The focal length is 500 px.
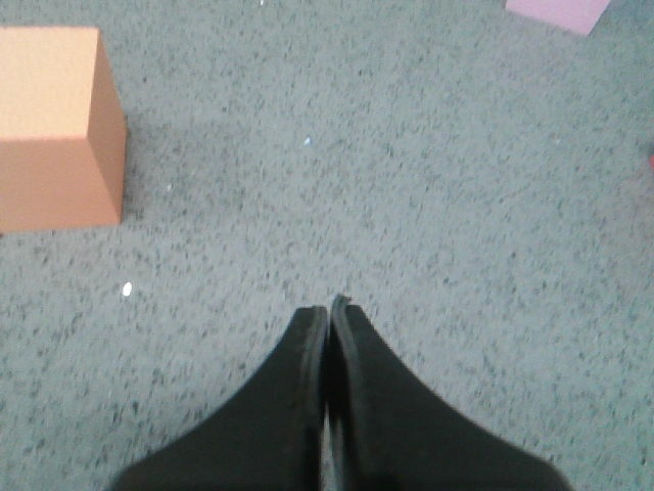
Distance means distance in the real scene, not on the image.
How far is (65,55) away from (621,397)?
27.7cm

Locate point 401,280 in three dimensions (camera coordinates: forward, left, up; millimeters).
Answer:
(239, -35, -28)

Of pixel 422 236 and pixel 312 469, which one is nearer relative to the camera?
pixel 312 469

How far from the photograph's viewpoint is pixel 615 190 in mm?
289

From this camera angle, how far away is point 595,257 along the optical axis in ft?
0.859

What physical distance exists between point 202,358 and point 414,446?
0.160m

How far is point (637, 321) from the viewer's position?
0.802ft

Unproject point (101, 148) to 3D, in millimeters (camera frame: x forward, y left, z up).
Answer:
(207, 93, 30)

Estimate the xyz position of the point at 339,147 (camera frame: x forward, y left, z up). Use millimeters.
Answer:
(279, -7, 42)

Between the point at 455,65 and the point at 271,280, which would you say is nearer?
the point at 271,280

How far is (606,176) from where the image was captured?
0.294m

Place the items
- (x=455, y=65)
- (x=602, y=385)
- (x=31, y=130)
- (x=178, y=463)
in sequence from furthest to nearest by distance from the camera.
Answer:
(x=455, y=65) > (x=602, y=385) > (x=31, y=130) > (x=178, y=463)

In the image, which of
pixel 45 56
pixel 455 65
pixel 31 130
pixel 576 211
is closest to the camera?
pixel 31 130

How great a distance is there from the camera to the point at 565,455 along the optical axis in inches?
8.13

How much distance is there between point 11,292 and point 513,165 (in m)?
0.259

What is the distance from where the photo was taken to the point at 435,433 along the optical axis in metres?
0.067

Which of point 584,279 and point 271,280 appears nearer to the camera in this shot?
point 271,280

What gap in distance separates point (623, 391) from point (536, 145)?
143 mm

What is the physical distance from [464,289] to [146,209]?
0.158 m

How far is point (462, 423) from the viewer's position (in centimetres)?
7.0

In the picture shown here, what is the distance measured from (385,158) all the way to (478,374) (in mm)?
123

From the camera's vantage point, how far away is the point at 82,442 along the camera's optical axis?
0.186 meters

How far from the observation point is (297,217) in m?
0.251
